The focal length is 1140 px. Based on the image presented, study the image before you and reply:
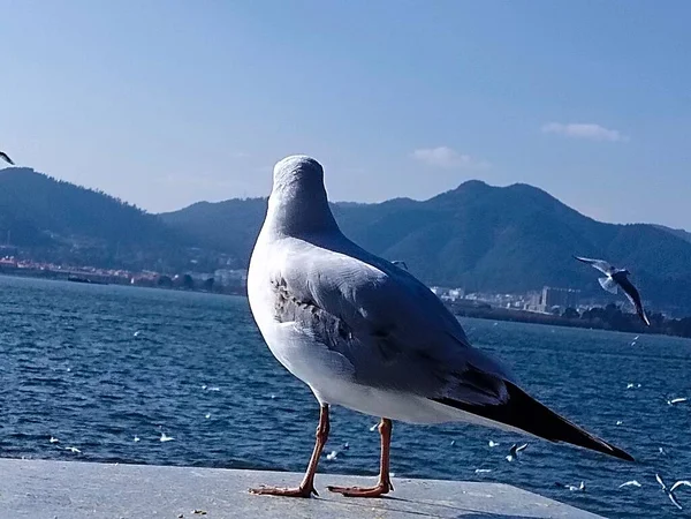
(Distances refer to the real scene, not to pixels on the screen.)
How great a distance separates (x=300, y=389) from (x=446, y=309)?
125 ft

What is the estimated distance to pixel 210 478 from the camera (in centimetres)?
547

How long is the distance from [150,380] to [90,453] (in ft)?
58.8

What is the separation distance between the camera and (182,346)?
197 feet

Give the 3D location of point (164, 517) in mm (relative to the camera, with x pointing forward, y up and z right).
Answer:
(4391, -996, -702)

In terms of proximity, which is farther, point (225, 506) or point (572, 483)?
point (572, 483)

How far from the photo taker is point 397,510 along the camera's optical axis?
493 cm

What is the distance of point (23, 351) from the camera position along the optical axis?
46.1m

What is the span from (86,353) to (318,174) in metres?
44.7

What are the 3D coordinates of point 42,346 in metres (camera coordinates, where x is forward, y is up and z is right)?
(49.44, -3.79, -13.22)

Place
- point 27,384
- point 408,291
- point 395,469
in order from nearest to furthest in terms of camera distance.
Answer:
point 408,291
point 395,469
point 27,384

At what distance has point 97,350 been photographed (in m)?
51.1

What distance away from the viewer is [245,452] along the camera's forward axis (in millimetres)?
23359

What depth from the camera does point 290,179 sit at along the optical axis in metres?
5.11

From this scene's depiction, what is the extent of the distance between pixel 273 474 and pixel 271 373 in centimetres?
4337

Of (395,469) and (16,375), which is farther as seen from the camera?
(16,375)

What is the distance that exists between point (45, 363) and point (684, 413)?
25509mm

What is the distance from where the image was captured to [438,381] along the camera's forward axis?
434cm

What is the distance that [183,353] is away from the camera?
5488 cm

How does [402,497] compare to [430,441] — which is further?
[430,441]

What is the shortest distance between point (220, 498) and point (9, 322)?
63.6 meters

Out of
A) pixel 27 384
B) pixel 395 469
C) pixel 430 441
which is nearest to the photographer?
pixel 395 469

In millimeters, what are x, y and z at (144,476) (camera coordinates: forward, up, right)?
(5352, -1023, -947)
